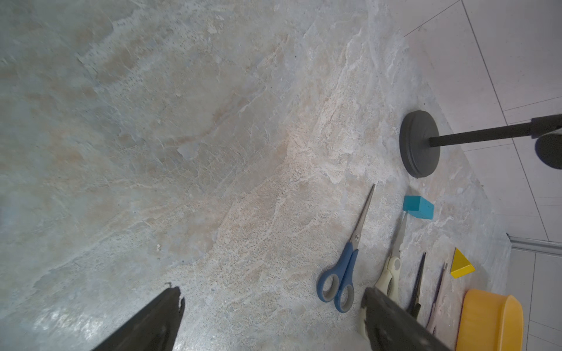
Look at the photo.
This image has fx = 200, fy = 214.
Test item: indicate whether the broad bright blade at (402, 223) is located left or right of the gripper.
right

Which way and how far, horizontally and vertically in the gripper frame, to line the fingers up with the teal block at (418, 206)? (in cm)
23.3 cm to the right; 8.5 cm down

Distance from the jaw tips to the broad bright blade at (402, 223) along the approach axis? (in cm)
19.8 cm

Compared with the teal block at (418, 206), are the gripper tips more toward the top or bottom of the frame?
bottom

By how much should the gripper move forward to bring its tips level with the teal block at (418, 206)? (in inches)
8.0 in

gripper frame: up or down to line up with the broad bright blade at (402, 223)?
down

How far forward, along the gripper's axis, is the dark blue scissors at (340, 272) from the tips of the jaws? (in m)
0.112 m

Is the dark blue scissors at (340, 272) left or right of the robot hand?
right

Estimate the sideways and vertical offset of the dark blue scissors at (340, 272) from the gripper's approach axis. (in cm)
8.4 cm to the right; 11.7 cm down

